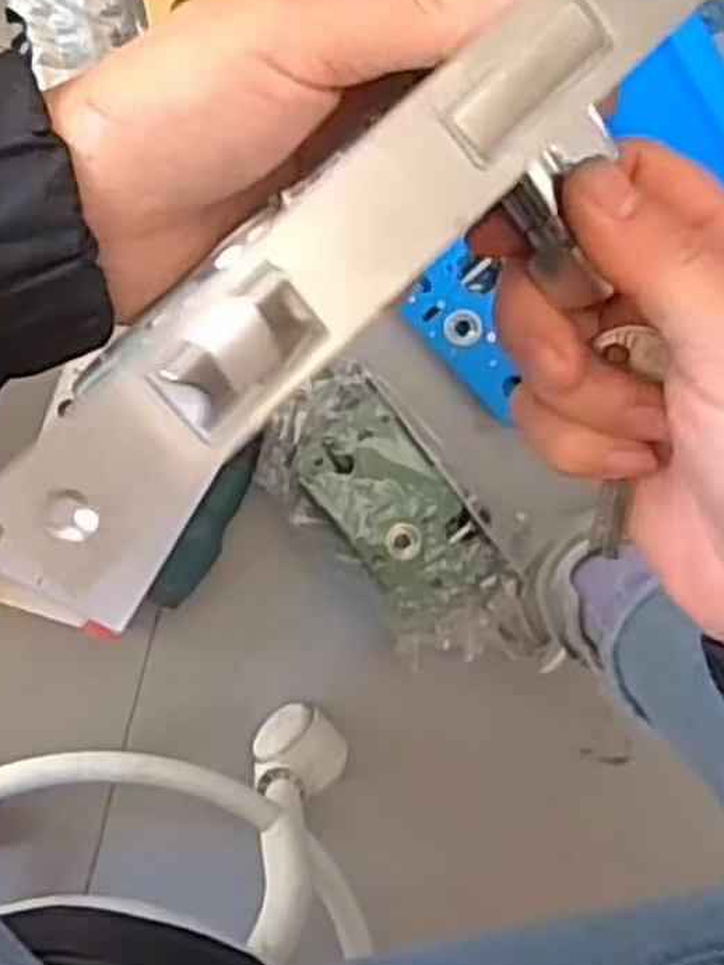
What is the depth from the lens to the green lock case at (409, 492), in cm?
64.0
